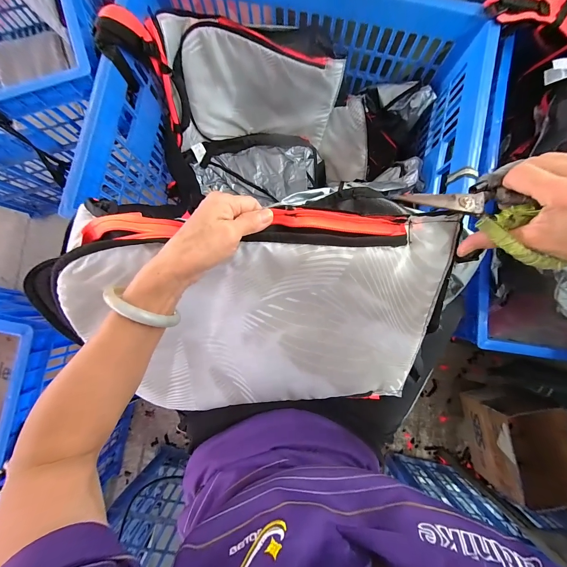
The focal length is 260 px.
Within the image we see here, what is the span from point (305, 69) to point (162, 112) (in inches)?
16.57

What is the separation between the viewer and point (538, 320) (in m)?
0.700

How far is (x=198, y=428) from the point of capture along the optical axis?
1.428 ft

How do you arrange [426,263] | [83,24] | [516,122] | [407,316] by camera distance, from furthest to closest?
[516,122]
[83,24]
[407,316]
[426,263]

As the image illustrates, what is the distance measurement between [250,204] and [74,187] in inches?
19.33

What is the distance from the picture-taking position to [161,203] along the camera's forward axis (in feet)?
2.788

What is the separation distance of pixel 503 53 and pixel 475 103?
0.201m

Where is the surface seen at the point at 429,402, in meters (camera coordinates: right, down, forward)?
(0.569, 0.463, 0.991)

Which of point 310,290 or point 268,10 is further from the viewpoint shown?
point 268,10

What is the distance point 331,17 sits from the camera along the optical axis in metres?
0.611

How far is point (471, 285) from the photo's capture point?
600 millimetres

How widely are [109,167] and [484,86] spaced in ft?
2.734

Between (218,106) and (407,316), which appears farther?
(218,106)

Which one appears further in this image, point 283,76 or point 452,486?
point 452,486

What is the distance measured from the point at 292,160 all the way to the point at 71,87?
581 millimetres

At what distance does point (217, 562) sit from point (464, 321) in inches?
26.46

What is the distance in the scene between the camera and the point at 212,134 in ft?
2.849

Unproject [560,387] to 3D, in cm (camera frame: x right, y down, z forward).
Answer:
(70.8, 26.7, 65.3)

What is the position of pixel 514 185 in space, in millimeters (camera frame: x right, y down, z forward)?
(203, -87, 225)

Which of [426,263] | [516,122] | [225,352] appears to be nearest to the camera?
[426,263]

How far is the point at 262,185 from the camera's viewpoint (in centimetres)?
88.5

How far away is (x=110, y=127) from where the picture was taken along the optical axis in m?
0.571

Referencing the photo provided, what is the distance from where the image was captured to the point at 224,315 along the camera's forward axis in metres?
0.330
